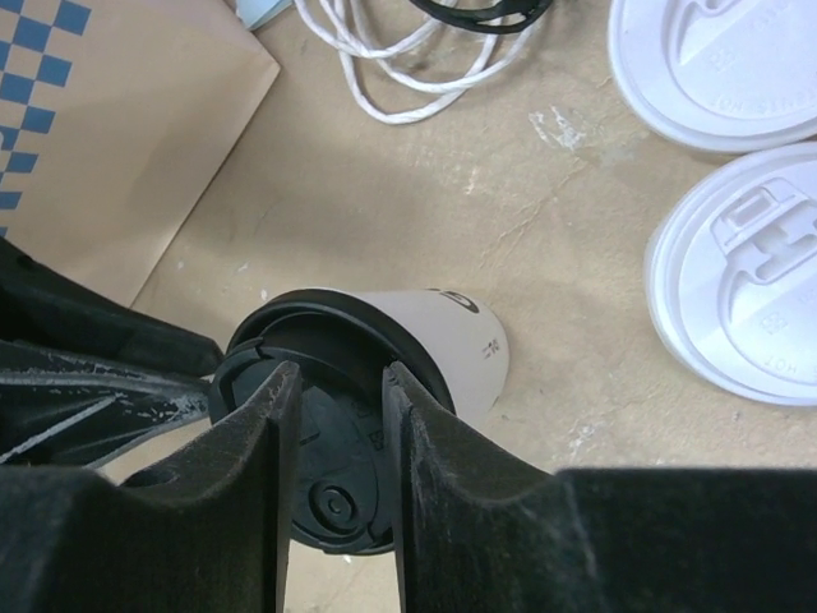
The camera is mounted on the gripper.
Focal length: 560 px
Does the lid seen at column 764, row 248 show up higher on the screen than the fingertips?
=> yes
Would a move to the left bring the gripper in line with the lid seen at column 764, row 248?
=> no
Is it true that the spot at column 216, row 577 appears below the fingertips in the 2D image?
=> yes
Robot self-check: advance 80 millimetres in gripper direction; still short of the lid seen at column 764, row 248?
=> no
